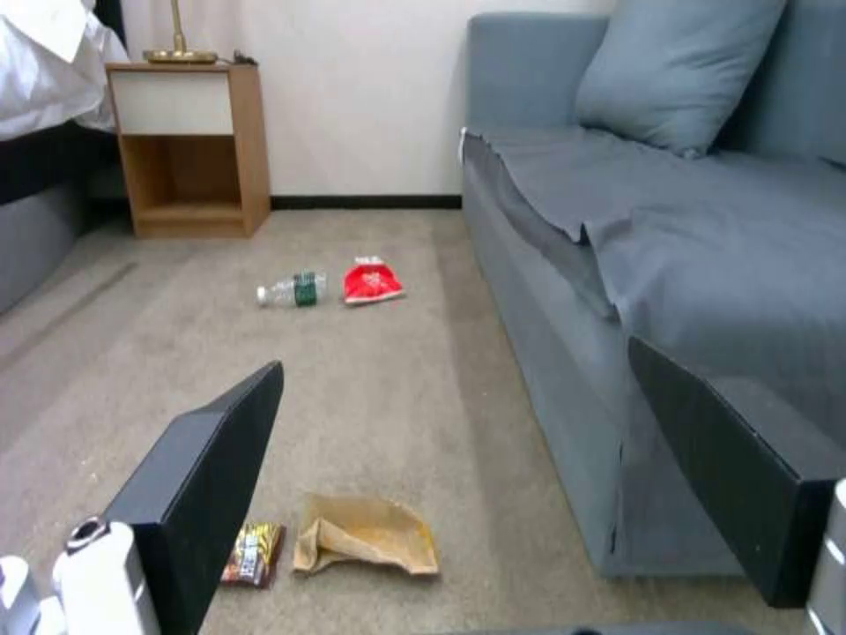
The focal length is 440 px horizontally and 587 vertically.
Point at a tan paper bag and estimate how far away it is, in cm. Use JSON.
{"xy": [342, 527], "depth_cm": 53.3}
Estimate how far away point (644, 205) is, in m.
0.62
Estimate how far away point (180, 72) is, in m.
1.38
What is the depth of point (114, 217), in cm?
173.6
